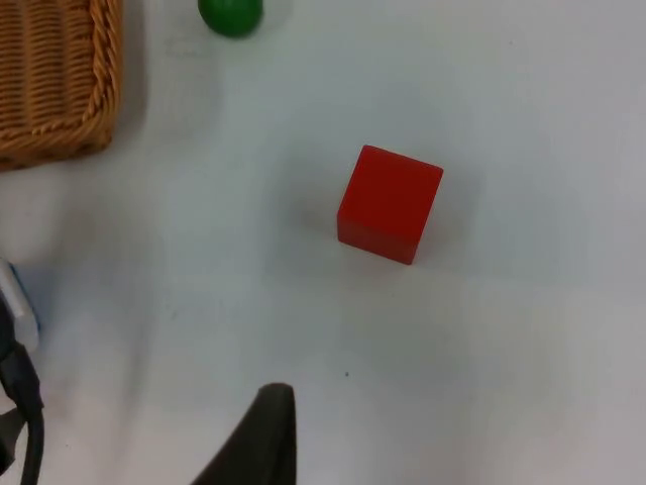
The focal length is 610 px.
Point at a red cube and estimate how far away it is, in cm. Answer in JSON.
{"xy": [388, 202], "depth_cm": 34.4}
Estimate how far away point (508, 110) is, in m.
0.413
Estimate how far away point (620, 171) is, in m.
0.398
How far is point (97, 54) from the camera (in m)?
0.365
